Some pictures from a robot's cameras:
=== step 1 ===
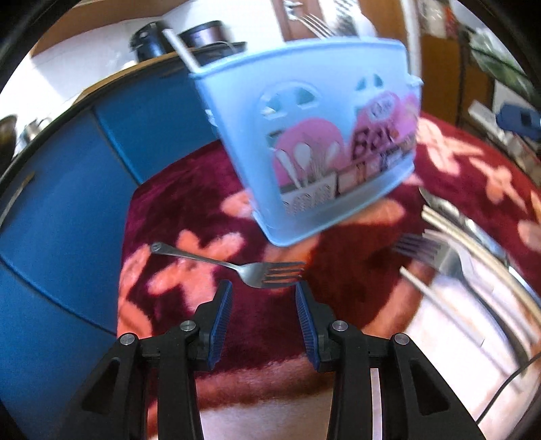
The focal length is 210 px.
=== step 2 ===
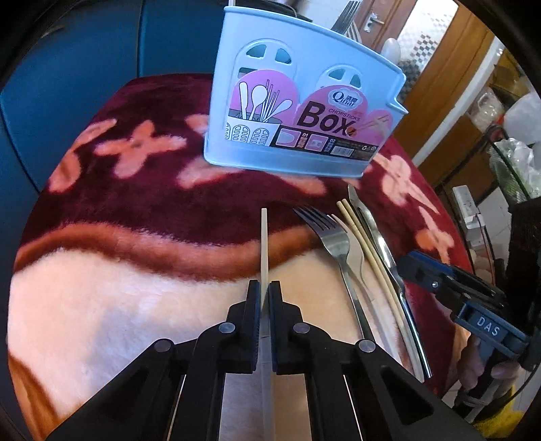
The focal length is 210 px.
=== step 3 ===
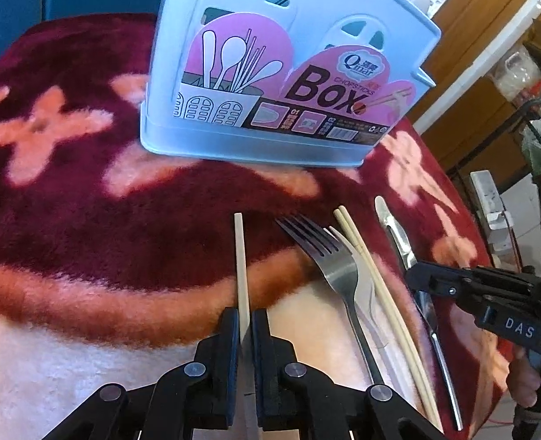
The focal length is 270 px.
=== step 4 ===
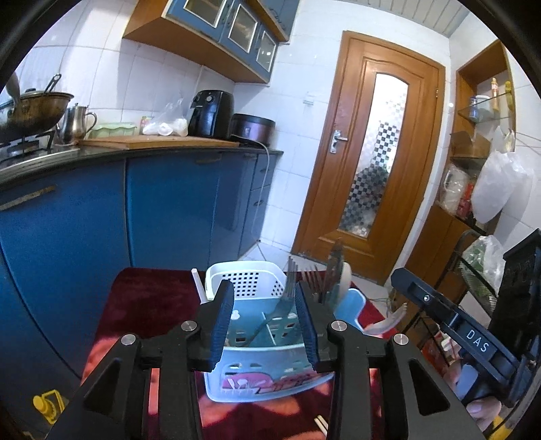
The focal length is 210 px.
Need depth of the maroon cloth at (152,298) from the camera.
33.0 centimetres

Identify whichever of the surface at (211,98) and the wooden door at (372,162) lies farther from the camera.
the wooden door at (372,162)

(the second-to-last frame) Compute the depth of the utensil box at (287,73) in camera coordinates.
12.7 centimetres

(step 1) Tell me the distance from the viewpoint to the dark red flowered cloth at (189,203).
24.6 centimetres

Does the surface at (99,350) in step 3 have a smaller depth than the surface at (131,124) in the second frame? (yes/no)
yes

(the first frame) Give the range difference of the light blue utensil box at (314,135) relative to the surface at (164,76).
-38.7 centimetres

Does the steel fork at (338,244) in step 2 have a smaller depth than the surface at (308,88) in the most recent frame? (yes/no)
yes

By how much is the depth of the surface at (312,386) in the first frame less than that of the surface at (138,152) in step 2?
7.6 centimetres

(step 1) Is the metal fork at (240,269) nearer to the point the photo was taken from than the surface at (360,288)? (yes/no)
no

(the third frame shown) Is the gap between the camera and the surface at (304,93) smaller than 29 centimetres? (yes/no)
yes

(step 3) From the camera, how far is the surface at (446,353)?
16.1 centimetres

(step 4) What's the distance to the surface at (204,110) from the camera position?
91.8 centimetres

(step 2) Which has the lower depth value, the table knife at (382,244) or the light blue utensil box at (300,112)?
the light blue utensil box

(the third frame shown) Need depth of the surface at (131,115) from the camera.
16.1 centimetres

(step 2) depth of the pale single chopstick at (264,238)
14.4 centimetres

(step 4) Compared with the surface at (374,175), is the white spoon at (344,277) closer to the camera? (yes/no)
yes

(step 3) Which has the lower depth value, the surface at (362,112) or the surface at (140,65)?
the surface at (362,112)

